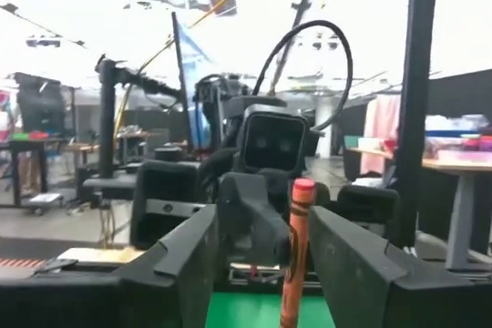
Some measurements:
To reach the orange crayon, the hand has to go right.
